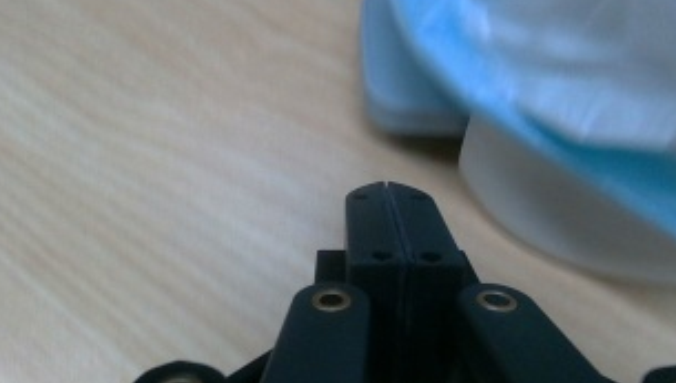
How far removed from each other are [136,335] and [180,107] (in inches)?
3.59

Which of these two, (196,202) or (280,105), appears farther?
(280,105)

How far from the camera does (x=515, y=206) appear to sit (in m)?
0.155

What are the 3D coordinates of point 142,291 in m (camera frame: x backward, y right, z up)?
(-0.147, -0.060, -0.031)

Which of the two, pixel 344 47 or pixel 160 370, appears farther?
pixel 344 47

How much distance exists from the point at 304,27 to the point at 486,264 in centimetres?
13.4

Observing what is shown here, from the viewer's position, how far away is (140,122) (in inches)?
7.31

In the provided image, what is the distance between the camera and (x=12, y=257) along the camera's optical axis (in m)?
0.152

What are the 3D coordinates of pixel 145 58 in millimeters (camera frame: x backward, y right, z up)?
(-206, -82, 57)

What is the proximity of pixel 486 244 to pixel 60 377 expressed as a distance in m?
0.134

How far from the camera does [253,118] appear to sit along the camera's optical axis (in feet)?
0.620

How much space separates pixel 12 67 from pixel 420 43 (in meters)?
0.174

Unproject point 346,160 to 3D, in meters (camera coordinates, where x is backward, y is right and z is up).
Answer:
(-0.179, 0.003, 0.011)

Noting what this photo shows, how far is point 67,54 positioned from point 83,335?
0.421 ft

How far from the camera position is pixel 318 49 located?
0.213m

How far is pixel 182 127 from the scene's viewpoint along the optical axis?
18.5 cm

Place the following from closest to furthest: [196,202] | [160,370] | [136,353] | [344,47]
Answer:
1. [160,370]
2. [136,353]
3. [196,202]
4. [344,47]

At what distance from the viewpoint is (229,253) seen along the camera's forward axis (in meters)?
0.155

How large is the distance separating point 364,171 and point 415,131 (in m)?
0.023

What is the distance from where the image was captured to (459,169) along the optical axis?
17.1 centimetres

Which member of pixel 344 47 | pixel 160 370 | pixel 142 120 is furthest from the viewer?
pixel 344 47

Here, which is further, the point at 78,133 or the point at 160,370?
the point at 78,133

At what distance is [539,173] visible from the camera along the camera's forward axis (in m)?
0.141
